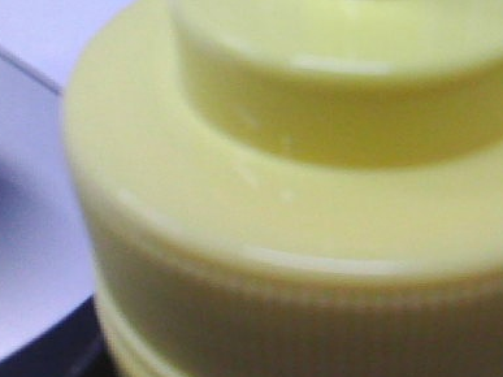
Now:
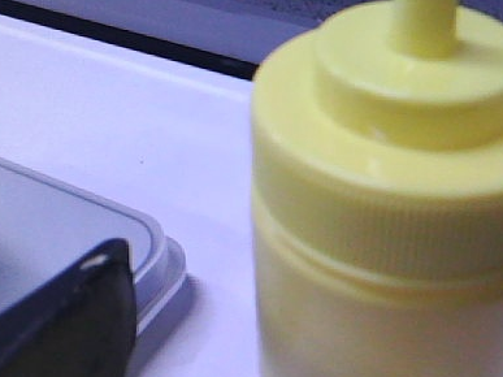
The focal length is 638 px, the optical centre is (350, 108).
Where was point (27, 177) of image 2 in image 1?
[53, 100]
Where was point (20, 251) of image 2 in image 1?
[40, 190]
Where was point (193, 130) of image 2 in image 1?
hidden
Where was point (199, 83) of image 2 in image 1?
hidden
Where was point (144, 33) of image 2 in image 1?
out of view
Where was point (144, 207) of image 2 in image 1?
hidden
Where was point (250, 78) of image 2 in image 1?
hidden
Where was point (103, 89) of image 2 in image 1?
out of view
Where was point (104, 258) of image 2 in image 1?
on the gripper
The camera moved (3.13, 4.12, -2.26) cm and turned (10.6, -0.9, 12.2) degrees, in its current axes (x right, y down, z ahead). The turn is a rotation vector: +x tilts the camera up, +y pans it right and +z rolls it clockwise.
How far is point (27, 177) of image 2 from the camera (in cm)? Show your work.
Match in image 1: (53, 100)
Lens distortion: small
Corrected for the turn = (53, 100) rotated by (-10.6, 0.9, -12.2) degrees = (76, 281)
Shift in y = 281 − 177 = 104 px
Pixels from centre = 281 − 108 = 173 px
Depth = (focal length × move down − pixels from centre × move ahead) / shift = (638 × 4.12 − 173 × (-2.26)) / 104 = (2628.56 − (-390.98)) / 104 = 3019.54 / 104 = 29.0 cm
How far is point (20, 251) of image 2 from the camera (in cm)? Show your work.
Match in image 1: (40, 190)
Lens distortion: small
Corrected for the turn = (40, 190) rotated by (-10.6, 0.9, -12.2) degrees = (75, 379)
Shift in y = 379 − 251 = 128 px
Pixels from centre = 379 − 108 = 271 px
Depth = (focal length × move down − pixels from centre × move ahead) / shift = (638 × 4.12 − 271 × (-2.26)) / 128 = (2628.56 − (-612.46)) / 128 = 3241.02 / 128 = 25.3 cm
